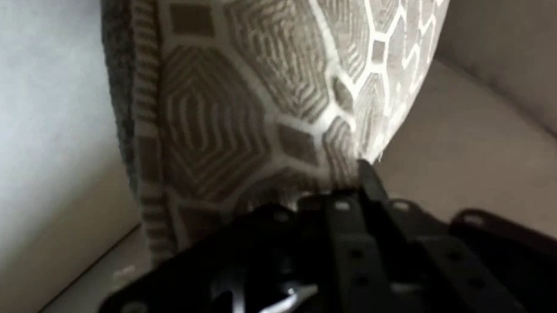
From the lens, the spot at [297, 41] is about 14 cm away.
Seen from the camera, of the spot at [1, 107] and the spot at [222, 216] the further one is the spot at [1, 107].
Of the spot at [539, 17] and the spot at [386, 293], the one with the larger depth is the spot at [539, 17].
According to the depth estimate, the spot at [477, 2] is 61 cm from the camera.
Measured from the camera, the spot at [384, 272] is 9 cm away.
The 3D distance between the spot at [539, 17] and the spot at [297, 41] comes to 54 cm.
